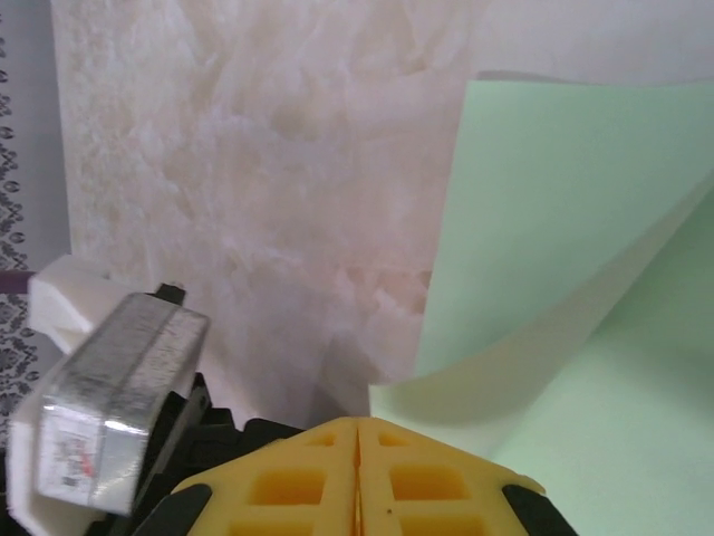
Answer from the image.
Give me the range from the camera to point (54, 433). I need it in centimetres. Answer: 9.3 cm
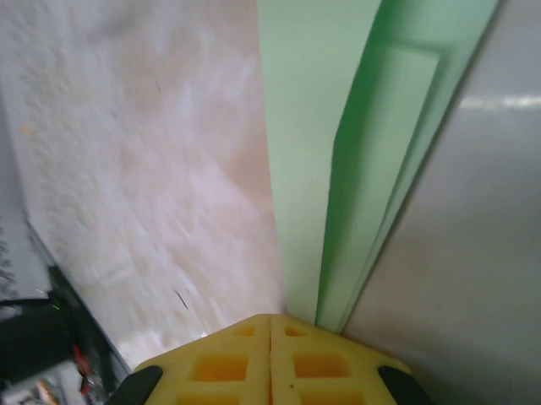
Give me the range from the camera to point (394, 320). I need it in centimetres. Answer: 6.7 cm
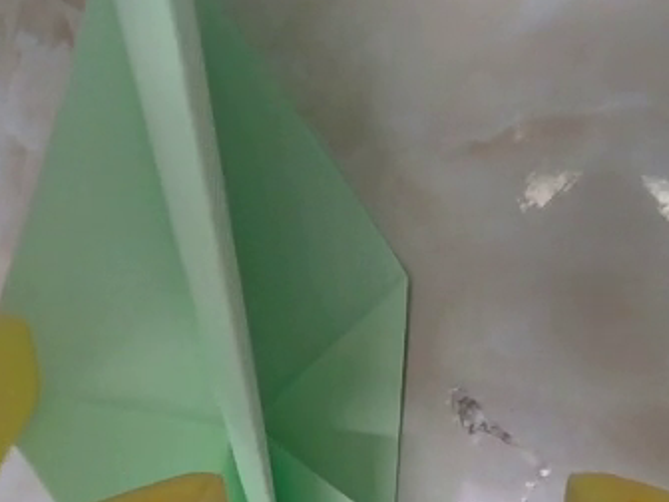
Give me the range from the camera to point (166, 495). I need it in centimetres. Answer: 8.6 cm
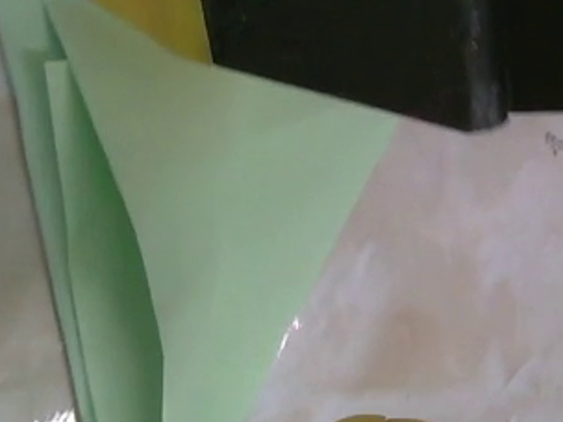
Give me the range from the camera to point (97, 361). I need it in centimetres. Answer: 12.9 cm
